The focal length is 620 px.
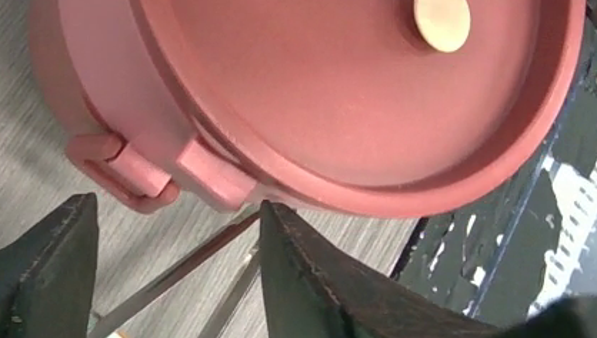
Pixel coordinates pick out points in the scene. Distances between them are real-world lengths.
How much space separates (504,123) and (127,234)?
0.18 meters

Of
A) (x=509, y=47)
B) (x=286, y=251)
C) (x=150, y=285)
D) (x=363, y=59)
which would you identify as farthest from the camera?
(x=150, y=285)

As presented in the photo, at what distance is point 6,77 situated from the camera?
10.28 inches

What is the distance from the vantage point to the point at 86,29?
0.518 feet

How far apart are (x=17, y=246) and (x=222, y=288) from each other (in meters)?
0.23

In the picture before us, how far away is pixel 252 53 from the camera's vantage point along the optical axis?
148 millimetres

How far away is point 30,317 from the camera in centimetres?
7.8

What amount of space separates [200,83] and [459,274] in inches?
12.38

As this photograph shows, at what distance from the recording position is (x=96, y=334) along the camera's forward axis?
9.67 inches

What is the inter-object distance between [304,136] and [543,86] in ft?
0.26

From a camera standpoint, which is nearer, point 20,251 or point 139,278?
point 20,251

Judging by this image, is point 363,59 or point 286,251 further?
point 363,59

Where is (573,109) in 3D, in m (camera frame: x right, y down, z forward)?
(0.187, -0.043, 0.466)

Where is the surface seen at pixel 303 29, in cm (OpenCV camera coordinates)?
(0.1, -3.5, 15.7)

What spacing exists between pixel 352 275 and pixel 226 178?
52 millimetres

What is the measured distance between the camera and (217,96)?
135mm

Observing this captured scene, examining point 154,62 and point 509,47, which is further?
point 509,47

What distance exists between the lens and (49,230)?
0.11 m

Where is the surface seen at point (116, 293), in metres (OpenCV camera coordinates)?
(-0.088, 0.060, 0.291)

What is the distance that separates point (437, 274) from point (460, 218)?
38 millimetres

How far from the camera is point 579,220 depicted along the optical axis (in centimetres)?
46.9

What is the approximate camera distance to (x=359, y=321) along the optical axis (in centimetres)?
7.7

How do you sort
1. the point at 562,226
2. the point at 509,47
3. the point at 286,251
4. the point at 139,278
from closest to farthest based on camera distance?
the point at 286,251
the point at 509,47
the point at 139,278
the point at 562,226
